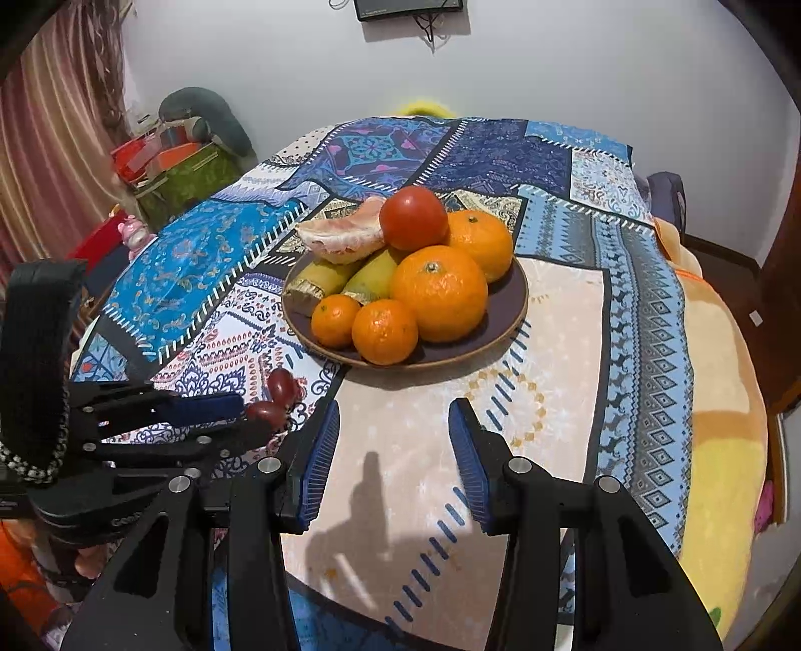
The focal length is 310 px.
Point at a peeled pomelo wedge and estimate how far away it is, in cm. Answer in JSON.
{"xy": [346, 240], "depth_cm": 20.2}
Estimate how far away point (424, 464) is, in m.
0.16
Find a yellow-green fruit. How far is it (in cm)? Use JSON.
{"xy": [371, 281], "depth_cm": 20.7}
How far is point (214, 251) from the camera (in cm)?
31.7
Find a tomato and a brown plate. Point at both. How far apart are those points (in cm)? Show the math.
Tomato: pixel (413, 218), depth: about 19.3 cm
Brown plate: pixel (507, 304), depth: about 21.3 cm
Difference in the image plane: about 8.8 cm
Depth difference = 21.3 - 19.3 = 2.0 cm
Straight-line distance = sqrt(difference in the image plane^2 + depth difference^2) = sqrt(8.8^2 + 2.0^2) = 9.0 cm
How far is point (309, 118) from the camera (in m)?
1.13
